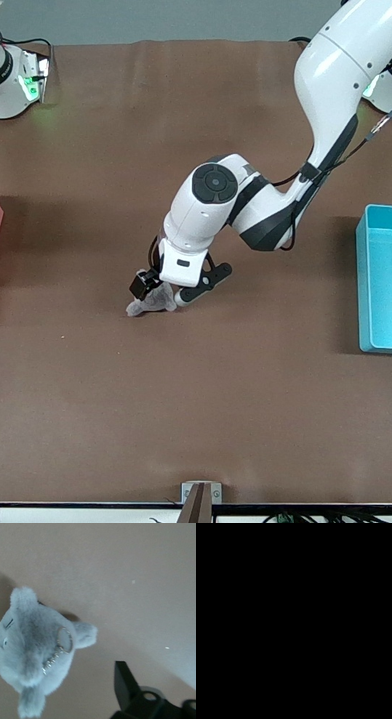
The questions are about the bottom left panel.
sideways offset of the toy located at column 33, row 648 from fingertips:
Left: 1.7 centimeters
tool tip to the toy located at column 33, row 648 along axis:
2.1 centimeters
